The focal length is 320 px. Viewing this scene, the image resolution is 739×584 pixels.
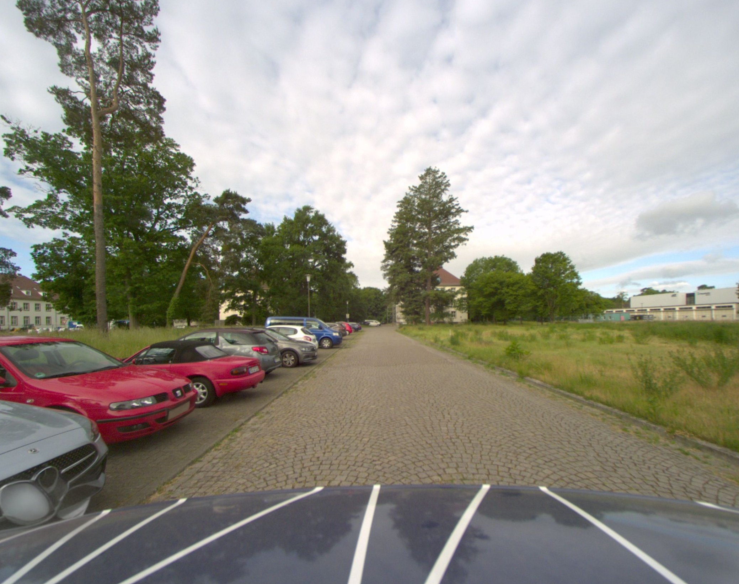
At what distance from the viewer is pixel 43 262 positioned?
5783 cm

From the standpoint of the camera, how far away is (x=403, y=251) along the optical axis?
60401 millimetres

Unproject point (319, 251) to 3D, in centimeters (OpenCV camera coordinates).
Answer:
(-1074, -865, 7179)

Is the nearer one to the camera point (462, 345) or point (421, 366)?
point (421, 366)

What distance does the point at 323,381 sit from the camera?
30.6ft

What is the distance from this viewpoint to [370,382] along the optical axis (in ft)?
28.4

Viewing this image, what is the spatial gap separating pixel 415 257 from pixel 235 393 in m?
56.0

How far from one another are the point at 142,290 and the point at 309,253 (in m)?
31.6

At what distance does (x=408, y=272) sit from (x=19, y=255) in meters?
54.3

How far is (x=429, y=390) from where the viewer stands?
7.49m

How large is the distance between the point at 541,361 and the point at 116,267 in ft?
162

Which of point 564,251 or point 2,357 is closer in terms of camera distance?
point 2,357

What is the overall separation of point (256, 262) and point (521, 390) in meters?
55.2

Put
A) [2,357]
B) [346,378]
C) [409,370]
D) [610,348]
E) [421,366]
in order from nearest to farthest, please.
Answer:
[2,357]
[346,378]
[409,370]
[421,366]
[610,348]

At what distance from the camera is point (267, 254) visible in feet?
192

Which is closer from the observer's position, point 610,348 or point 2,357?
point 2,357

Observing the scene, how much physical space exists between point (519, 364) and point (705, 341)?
13.9 metres

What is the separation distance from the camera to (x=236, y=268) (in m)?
44.9

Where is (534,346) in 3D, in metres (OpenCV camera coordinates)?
(8.46, 2.77, 16.16)

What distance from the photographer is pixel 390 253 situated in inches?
2470

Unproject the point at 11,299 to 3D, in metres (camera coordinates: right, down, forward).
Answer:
(-42.71, 1.02, 40.02)

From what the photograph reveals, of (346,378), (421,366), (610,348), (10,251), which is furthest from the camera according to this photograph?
(10,251)

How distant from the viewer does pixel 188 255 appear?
5084cm
